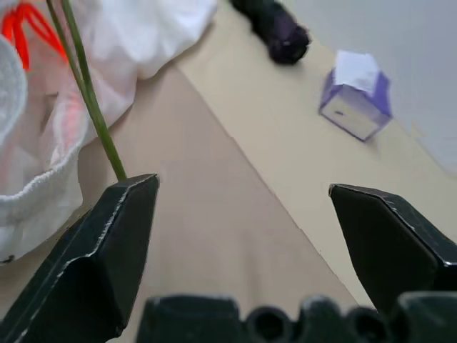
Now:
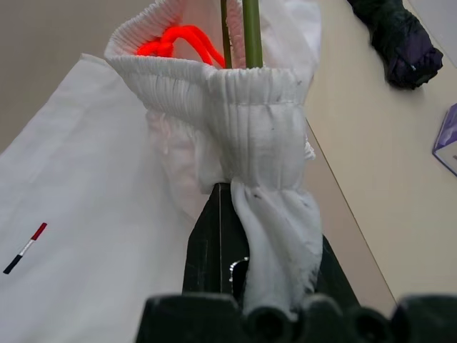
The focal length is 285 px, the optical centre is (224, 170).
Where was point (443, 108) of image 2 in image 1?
[321, 78]
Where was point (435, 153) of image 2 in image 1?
[321, 111]
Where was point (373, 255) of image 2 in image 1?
[278, 199]
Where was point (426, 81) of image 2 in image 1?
[302, 56]
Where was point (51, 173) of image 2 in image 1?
out of view
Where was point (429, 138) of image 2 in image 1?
[314, 101]
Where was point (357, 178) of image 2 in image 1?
[254, 138]
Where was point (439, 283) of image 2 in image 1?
hidden
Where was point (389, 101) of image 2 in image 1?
[274, 75]
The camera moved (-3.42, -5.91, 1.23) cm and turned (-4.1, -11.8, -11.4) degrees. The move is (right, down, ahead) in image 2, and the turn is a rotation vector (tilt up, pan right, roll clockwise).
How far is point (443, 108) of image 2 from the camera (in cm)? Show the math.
In image 1: (321, 78)
Lens distortion: small
Corrected for the turn = (321, 78) rotated by (4.1, 11.8, 11.4) degrees = (417, 74)
Disparity in y = 74 − 108 = -34 px
Pixels from centre = 74 − 170 = -96 px
Depth = (focal length × move down − pixels from centre × move ahead) ÷ disparity = (285 × (-5.91) − (-96) × 1.23) ÷ (-34) = (-1684.35 − (-118.08)) ÷ (-34) = -1566.27 ÷ (-34) = 46.1 cm
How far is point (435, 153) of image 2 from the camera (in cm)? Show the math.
In image 1: (321, 111)
Lens distortion: small
Corrected for the turn = (321, 111) rotated by (4.1, 11.8, 11.4) degrees = (408, 111)
Disparity in y = 111 − 153 = -42 px
Pixels from centre = 111 − 170 = -59 px
Depth = (focal length × move down − pixels from centre × move ahead) ÷ disparity = (285 × (-5.91) − (-59) × 1.23) ÷ (-42) = (-1684.35 − (-72.57)) ÷ (-42) = -1611.78 ÷ (-42) = 38.4 cm
